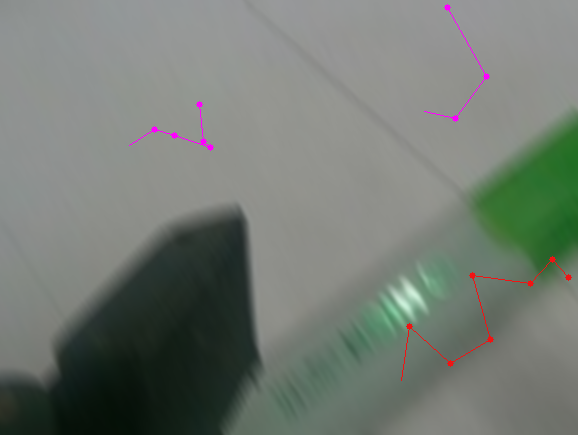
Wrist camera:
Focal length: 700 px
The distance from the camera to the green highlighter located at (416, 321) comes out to 14 centimeters.
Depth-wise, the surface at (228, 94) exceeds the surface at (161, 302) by 12 centimeters.
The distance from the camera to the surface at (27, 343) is 18 centimeters.
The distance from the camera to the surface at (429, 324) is 14 centimeters.
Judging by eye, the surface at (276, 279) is 17 centimeters from the camera.
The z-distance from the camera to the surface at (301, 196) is 18 centimeters.
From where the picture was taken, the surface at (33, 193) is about 20 centimeters away.
